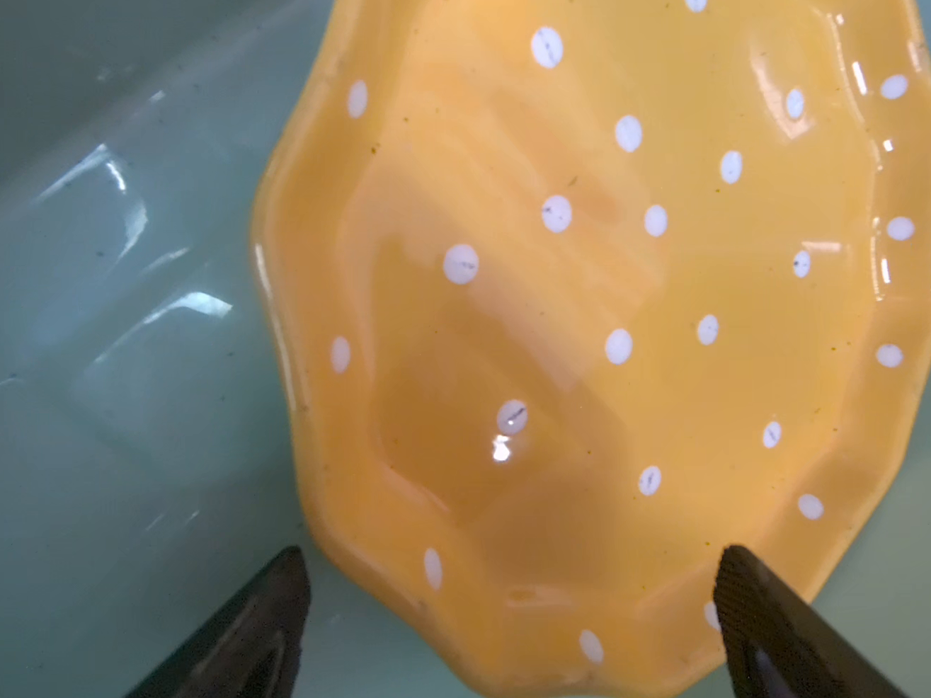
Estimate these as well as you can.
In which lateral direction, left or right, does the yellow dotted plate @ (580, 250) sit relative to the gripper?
right

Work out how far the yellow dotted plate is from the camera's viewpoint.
11.2 centimeters

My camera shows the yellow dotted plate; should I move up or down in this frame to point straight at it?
up

